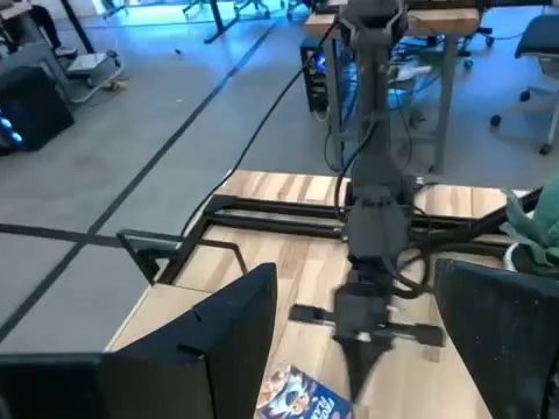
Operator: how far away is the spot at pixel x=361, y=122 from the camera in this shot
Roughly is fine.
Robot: approximately 0.46 metres
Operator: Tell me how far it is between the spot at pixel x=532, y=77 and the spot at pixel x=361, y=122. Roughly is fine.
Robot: approximately 3.07 metres
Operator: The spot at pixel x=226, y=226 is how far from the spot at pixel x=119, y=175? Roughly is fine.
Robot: approximately 2.05 metres
